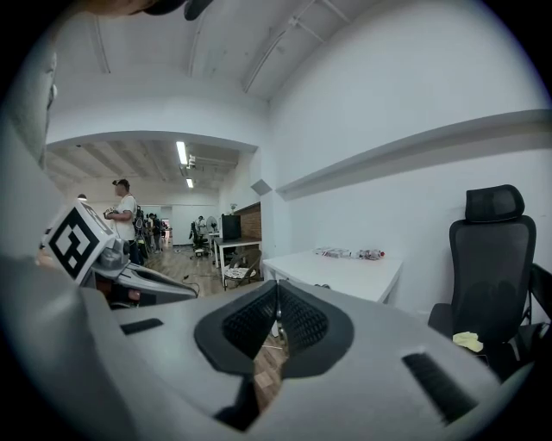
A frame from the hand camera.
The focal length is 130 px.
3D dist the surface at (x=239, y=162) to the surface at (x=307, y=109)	2.88 metres
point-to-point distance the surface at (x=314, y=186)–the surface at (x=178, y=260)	4.40 metres
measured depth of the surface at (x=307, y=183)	1.42 metres
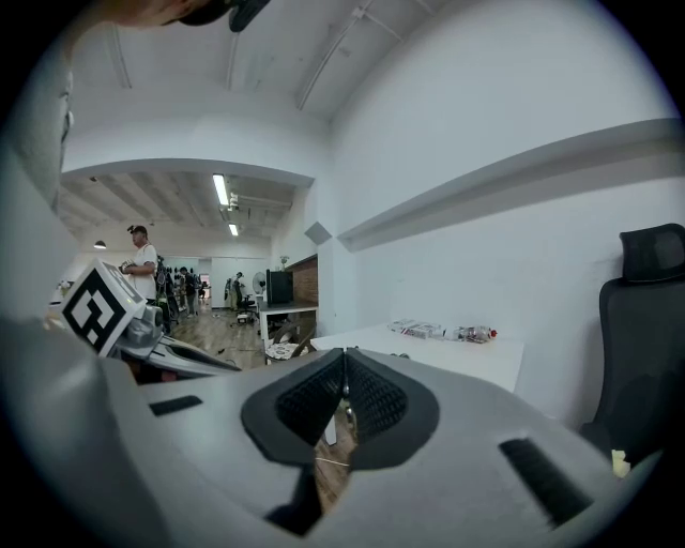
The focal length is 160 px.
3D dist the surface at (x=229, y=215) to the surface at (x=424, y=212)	5.08 metres
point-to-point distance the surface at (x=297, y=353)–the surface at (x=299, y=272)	2.28 metres
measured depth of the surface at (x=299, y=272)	3.35 metres
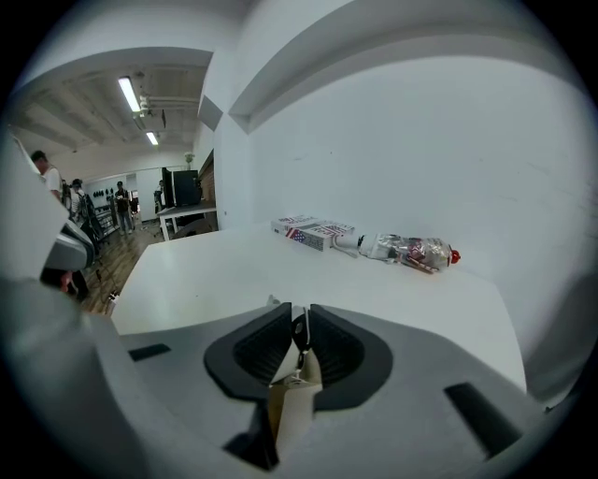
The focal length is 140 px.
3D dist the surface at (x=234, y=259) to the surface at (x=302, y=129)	0.58 metres
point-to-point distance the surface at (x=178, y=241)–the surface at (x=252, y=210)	0.68 metres
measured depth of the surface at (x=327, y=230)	0.41 metres
